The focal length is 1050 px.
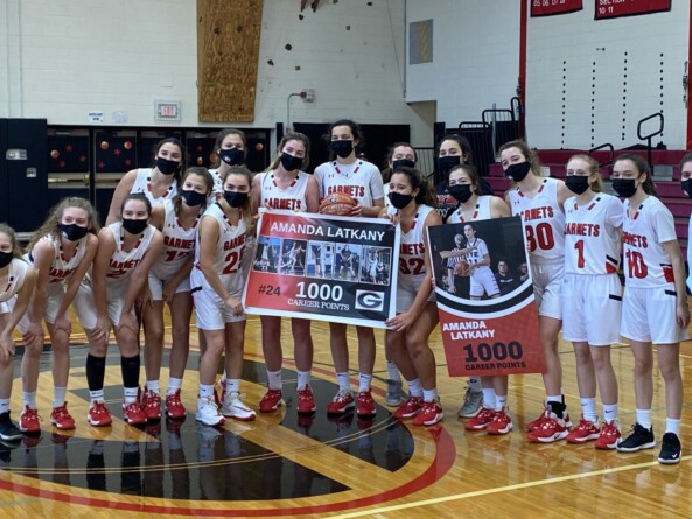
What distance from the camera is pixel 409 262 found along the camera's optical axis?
6.41 m

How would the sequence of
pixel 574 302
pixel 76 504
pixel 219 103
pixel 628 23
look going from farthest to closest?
pixel 219 103
pixel 628 23
pixel 574 302
pixel 76 504

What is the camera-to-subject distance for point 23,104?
17716 mm

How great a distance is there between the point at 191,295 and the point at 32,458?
1440 millimetres

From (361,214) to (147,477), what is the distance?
2.23 meters

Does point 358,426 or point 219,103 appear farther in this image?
point 219,103

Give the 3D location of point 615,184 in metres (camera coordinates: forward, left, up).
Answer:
(5.51, -1.42, 0.39)

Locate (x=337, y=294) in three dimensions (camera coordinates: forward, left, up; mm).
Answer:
(6434, 50, -215)

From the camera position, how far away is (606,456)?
18.4ft

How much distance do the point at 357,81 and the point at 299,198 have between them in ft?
47.3

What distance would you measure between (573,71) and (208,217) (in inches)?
485

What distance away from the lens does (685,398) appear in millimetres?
7040

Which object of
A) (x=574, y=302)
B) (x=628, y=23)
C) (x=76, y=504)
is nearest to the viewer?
(x=76, y=504)

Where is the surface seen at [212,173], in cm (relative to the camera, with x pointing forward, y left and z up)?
(664, 84, 55)

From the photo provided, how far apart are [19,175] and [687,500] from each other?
1508cm

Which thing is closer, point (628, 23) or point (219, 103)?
point (628, 23)

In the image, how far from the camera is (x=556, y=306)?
5.92m

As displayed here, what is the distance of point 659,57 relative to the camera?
15.8 m

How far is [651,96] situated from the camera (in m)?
16.0

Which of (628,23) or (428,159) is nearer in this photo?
(628,23)

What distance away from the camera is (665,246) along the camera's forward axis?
17.6 feet

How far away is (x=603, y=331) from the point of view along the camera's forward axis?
5.62 meters

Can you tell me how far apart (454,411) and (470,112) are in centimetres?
1328
